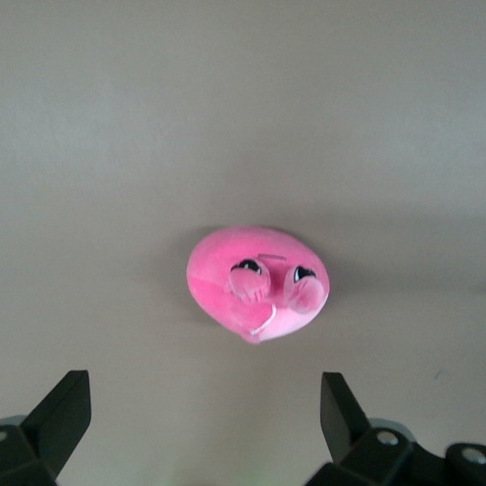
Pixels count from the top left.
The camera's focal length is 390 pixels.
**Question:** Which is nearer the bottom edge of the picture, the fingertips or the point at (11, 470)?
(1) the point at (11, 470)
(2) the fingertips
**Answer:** 1

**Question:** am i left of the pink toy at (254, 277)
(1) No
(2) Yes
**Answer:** 2

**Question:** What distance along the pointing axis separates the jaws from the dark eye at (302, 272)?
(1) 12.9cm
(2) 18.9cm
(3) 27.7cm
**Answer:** 3

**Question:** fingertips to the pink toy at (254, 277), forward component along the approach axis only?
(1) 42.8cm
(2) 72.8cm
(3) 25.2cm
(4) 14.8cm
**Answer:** 3

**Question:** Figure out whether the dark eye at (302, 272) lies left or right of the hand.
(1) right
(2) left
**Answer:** 1

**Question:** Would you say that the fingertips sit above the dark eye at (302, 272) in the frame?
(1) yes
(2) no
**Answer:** 2

